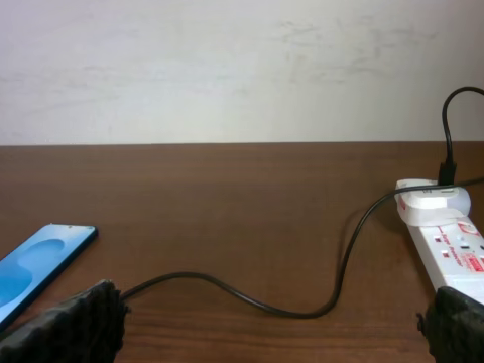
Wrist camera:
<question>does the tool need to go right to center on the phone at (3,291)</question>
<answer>nope</answer>
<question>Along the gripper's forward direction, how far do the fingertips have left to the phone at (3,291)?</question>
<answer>approximately 0.164 m</answer>
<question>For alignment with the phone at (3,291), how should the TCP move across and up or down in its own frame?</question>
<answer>left by 0.263 m / down by 0.154 m</answer>
